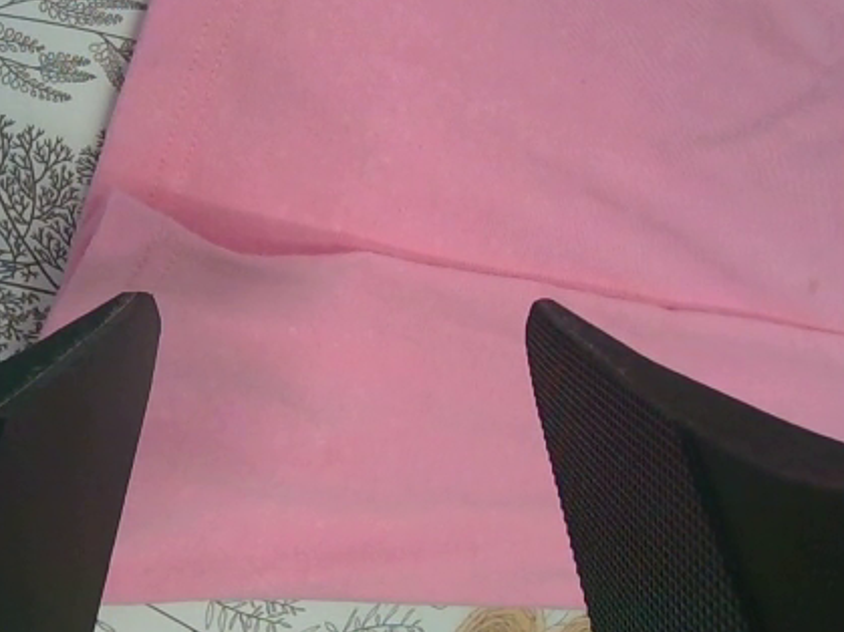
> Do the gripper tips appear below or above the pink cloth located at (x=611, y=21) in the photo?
below
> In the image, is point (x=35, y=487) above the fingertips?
no
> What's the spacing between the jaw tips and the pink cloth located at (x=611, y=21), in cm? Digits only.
14.9
